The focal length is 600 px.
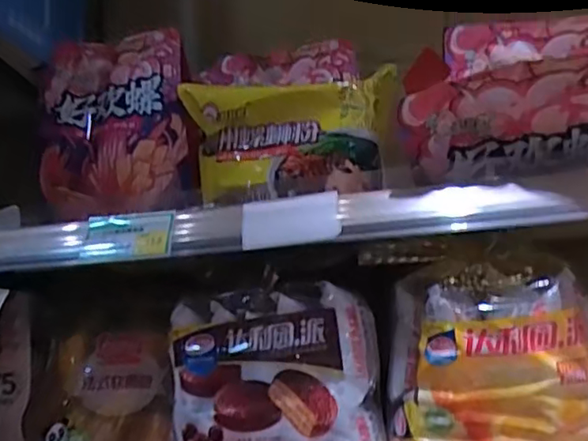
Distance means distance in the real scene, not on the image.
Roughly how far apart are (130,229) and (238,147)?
224mm

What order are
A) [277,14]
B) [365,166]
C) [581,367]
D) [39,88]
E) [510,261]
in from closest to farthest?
[581,367], [510,261], [365,166], [39,88], [277,14]

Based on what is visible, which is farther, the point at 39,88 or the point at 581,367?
the point at 39,88

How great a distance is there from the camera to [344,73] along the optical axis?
29.01 inches

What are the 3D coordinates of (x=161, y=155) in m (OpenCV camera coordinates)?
(-0.146, -0.072, 0.665)

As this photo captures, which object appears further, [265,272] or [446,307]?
[265,272]

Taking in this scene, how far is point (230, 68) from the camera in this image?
75.4 cm

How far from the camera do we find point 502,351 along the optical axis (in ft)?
1.40

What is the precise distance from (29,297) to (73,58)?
0.914 ft

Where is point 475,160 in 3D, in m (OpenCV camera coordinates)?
(0.142, -0.047, 0.472)

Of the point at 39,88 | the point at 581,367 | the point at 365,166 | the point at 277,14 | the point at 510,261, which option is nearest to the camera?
the point at 581,367

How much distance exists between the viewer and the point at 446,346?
449mm

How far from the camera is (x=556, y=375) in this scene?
1.401 feet

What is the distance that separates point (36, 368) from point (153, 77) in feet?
1.12

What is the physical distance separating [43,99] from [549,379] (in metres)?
0.60

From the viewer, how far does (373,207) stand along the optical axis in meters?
0.45

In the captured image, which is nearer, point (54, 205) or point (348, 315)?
point (348, 315)

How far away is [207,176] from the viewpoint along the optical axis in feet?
2.21

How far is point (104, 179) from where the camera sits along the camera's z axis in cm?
66.0

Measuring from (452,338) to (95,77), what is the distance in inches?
19.71

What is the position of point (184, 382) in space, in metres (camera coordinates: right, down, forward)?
(-0.089, 0.133, 0.491)

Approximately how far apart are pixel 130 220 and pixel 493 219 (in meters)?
0.28

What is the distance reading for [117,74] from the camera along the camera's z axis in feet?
2.25
